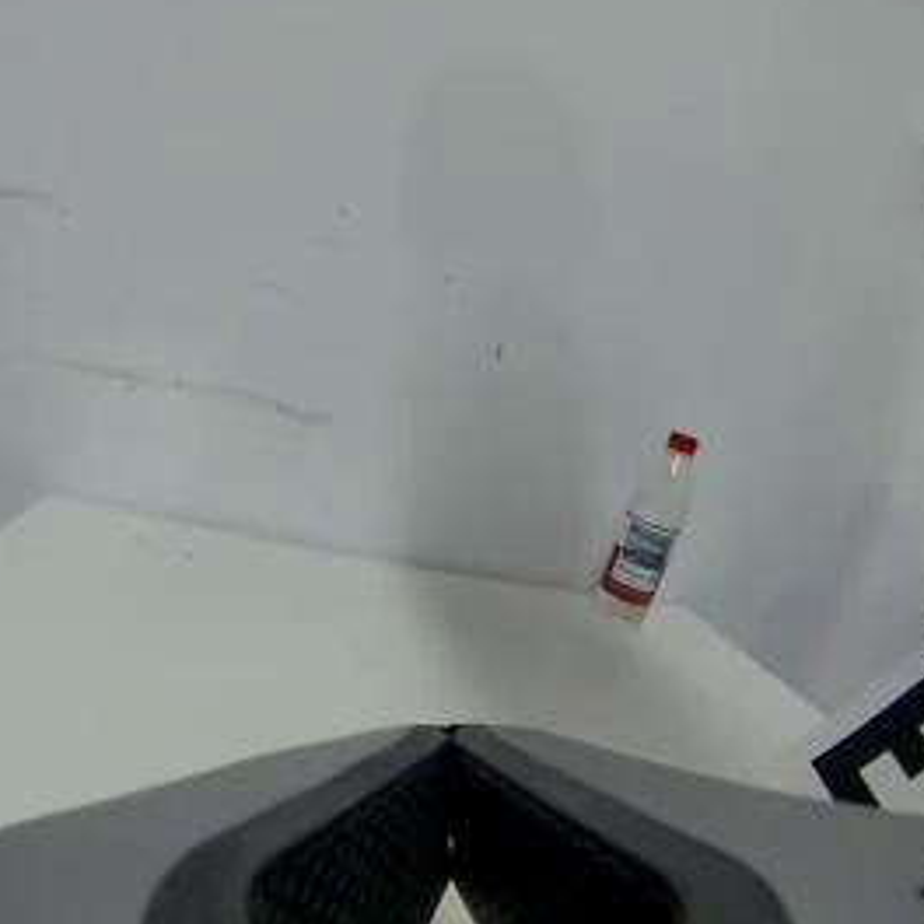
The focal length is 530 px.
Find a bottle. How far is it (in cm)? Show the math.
Position in the image: (642, 551)
Edges: (617, 614), (689, 439)
Span in the image = √((689 − 617)² + (614 − 439)²) = 189 px
True span ≈ 21.3 cm
Distance from the camera = focal length × true span ÷ span in the image = 530 × 21.3 ÷ 189 = 59.7 cm
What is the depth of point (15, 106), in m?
0.41
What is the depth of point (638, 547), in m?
0.56
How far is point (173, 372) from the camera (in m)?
0.51
